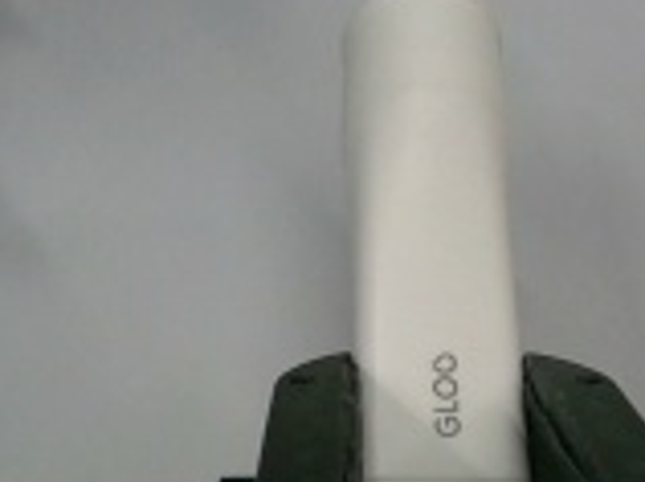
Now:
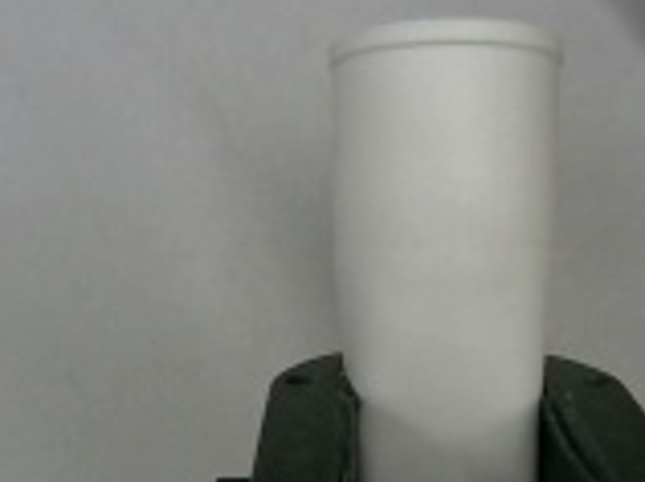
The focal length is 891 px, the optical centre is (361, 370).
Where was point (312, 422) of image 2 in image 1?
on the gripper
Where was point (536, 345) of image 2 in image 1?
moved
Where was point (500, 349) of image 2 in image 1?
moved
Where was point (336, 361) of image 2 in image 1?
on the gripper
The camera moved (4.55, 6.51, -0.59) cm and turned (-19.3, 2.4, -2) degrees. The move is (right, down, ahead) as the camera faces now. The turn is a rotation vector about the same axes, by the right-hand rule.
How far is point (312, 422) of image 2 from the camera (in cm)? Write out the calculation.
Match in image 1: it moves with the camera, so can't triangulate
Estimated depth ≈ 8.4 cm
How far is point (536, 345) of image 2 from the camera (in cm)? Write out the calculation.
Match in image 1: it moved, so can't triangulate
Estimated depth ≈ 9.0 cm
